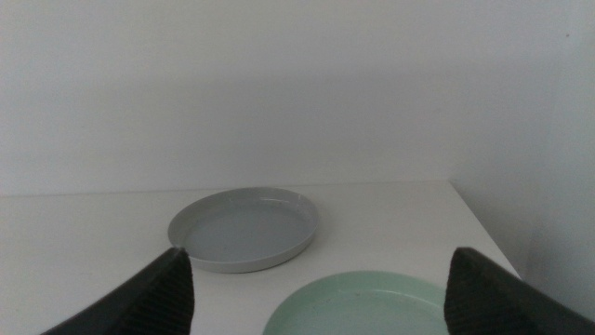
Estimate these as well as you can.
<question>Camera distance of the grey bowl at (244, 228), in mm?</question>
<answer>About 542mm.</answer>
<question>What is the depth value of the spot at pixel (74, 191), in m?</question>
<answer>About 0.663m.</answer>
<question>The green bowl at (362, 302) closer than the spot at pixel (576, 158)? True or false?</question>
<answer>True.</answer>
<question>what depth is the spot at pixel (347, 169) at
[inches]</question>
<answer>About 25.5in.</answer>
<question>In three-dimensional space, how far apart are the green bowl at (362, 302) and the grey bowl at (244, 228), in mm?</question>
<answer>About 201mm.</answer>
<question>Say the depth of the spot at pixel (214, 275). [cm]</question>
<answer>About 45.3cm.</answer>
